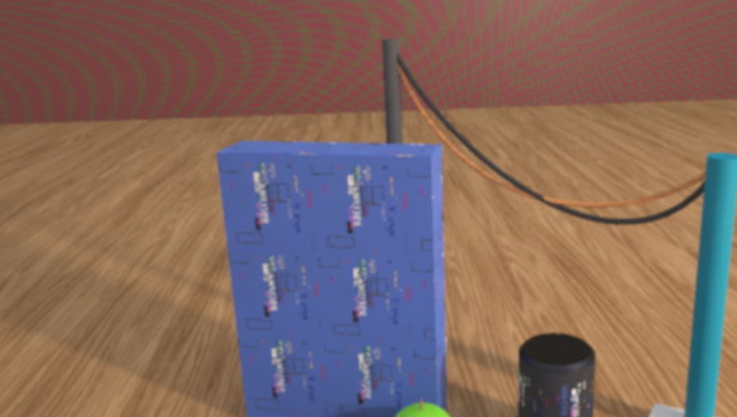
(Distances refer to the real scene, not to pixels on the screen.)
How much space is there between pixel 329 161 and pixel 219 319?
46.0 cm

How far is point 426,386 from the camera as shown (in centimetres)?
71.1

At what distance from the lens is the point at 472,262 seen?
1.192 meters

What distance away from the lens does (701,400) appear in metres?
0.655

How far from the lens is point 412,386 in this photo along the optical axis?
715 millimetres

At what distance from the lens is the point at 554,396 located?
2.090ft

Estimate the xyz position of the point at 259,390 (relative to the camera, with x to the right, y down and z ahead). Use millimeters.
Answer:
(-113, 194, 766)

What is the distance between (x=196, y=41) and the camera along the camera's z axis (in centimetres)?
277.5

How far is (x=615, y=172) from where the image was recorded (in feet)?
5.698

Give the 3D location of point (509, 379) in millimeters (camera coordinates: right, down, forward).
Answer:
(168, 204, 821)

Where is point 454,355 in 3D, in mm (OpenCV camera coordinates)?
(110, 188, 887)

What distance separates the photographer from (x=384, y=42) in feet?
2.485

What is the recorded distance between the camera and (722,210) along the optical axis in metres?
0.598

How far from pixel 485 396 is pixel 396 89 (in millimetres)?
361
